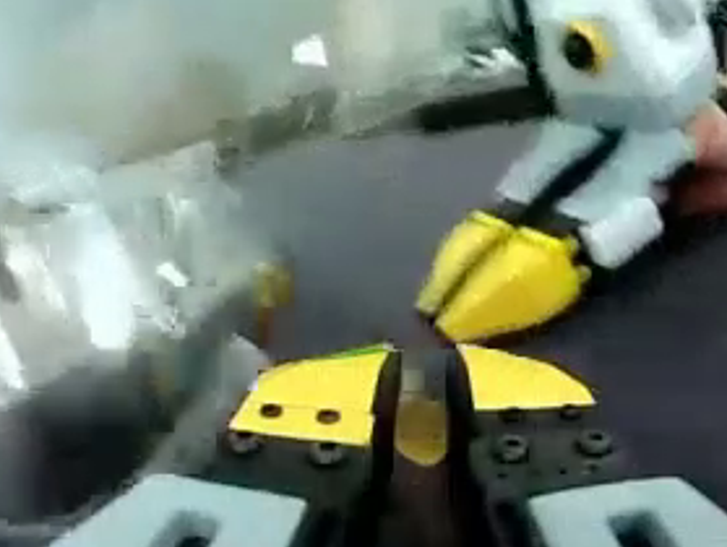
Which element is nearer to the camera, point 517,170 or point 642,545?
point 642,545

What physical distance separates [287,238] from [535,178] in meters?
0.27

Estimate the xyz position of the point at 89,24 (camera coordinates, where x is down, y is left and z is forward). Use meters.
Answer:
(-0.291, 0.357, 0.586)

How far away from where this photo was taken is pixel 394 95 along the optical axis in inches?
53.31

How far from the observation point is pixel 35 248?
225 millimetres

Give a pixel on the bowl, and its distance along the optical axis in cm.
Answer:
[45,324], 21.1 cm

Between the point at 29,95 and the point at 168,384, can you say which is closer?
the point at 168,384

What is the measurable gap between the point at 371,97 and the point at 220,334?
1.20 metres

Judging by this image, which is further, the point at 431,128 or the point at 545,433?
the point at 431,128

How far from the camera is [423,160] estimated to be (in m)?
0.66

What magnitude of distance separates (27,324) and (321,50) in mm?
987

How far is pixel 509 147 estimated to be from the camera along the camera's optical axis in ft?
1.97

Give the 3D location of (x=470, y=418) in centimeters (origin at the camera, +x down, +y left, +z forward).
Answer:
(2.6, -1.8, 9.4)

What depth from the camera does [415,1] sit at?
1453 mm

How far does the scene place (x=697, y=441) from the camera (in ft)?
0.48

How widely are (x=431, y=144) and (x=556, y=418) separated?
700 millimetres

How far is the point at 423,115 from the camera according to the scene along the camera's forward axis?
135.1 centimetres

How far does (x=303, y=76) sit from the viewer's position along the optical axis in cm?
101.6
